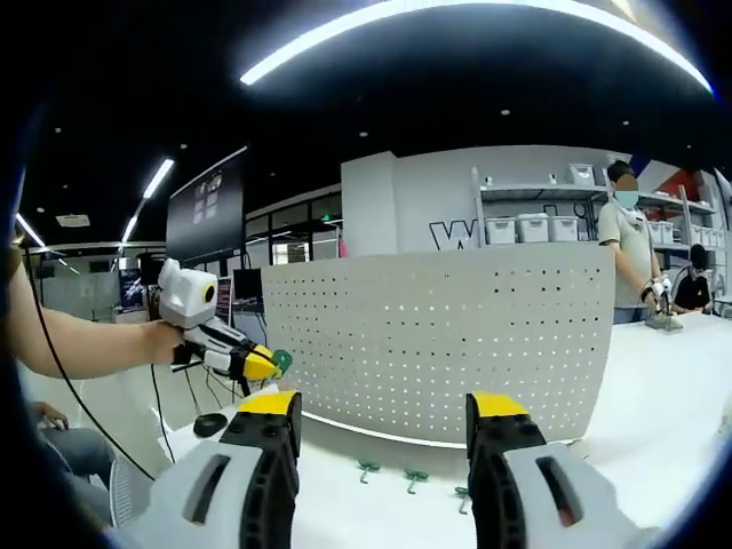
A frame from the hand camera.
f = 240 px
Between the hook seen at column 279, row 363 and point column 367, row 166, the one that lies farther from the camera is point column 367, row 166.
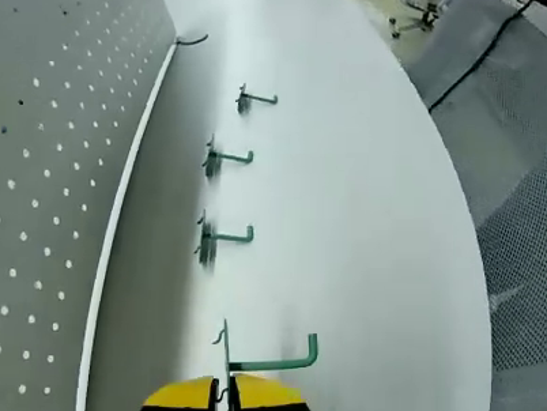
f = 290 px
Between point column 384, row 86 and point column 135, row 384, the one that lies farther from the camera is point column 384, row 86.
